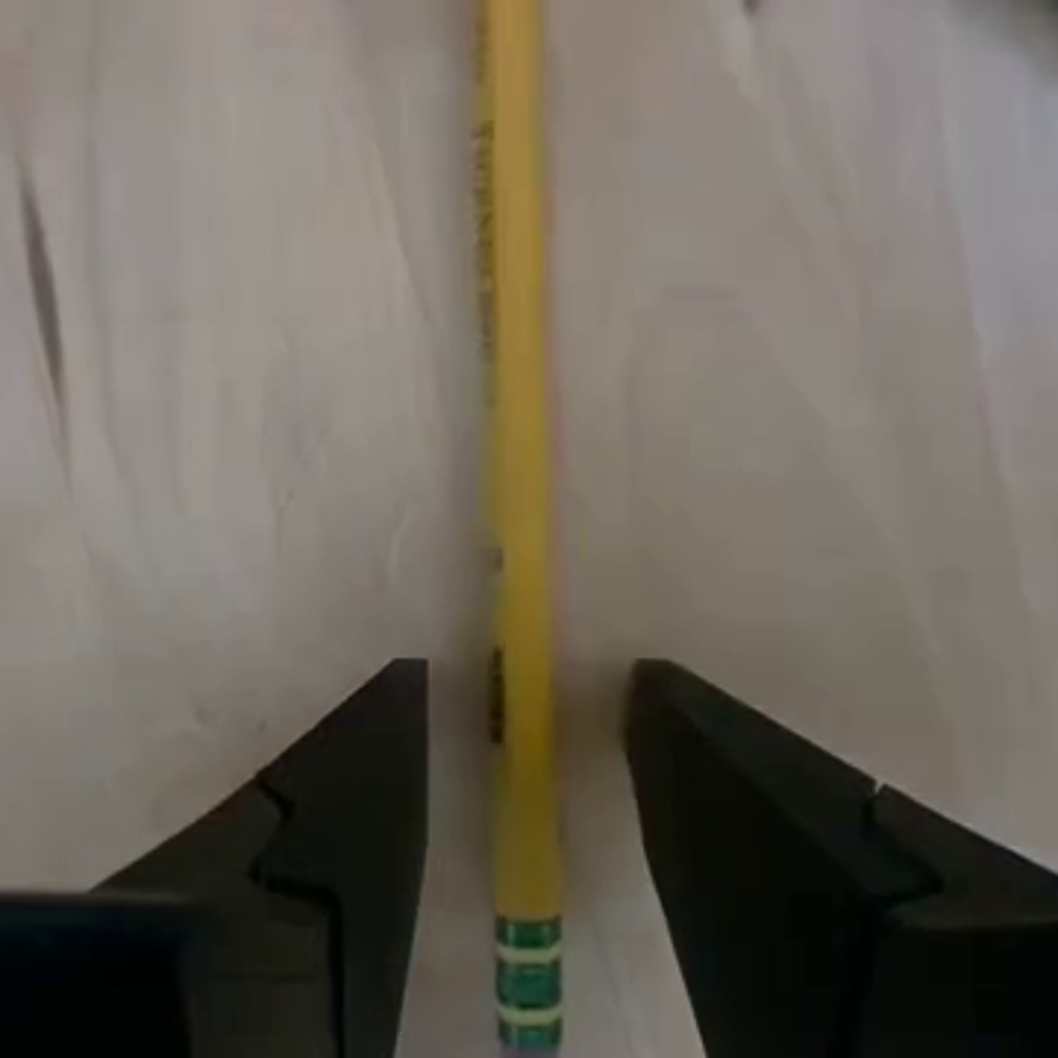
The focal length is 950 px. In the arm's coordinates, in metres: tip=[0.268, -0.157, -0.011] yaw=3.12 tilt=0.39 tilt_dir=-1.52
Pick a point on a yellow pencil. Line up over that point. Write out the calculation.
Yellow pencil: at (512, 442)
Going straight down, the gripper lands at: (505, 704)
Offset right in the picture ≈ 0.001 m
Offset up in the picture ≈ 0.029 m
Picture right, in the arm's axes = (cos(yaw), sin(yaw)) = (cos(3.12), sin(3.12)) = (-1.000, 0.022)
Picture up, in the arm's axes = (-sin(yaw), cos(yaw)) = (-0.022, -1.000)
Move = offset right * picture right + offset up * picture up = 0.001 * (-1.000, 0.022) + 0.029 * (-0.022, -1.000) = (-0.002, -0.029) m
Target = tip + move = (0.268, -0.157) + (-0.002, -0.029) = (0.266, -0.186) m
Distance to move = sqrt((-0.002)^2 + (-0.029)^2) = 0.029 m
Already lined up (within 0.02 m)? 0.029 >= 0.02, so no
